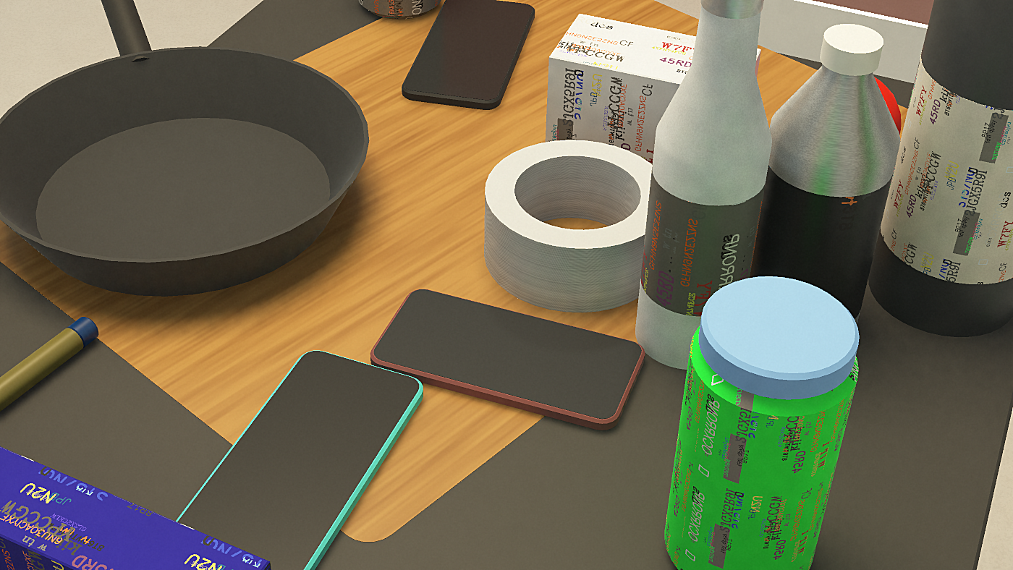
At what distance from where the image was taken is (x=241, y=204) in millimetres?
896

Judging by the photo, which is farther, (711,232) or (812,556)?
(711,232)

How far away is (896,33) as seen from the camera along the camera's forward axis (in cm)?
215.5

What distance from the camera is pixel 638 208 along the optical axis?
2.712 feet

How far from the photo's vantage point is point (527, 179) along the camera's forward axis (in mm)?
862

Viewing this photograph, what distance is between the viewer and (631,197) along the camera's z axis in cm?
86.1

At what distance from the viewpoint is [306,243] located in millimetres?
856

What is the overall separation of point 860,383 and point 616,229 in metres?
0.163

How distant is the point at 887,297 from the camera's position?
2.719 feet

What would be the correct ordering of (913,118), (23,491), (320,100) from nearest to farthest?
(23,491), (913,118), (320,100)

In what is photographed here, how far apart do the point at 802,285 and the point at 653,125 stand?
0.308m

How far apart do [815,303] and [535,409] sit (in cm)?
20.0

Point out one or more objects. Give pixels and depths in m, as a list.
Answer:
- phone [511, 358]: 0.782 m

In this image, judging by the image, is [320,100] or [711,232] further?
[320,100]

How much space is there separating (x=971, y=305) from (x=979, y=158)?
0.332 ft

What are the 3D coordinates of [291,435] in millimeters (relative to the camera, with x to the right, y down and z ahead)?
(-113, 79, 733)

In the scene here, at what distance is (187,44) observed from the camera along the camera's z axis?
2.471 metres

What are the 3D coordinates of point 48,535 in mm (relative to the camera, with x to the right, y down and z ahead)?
(-210, 115, 640)
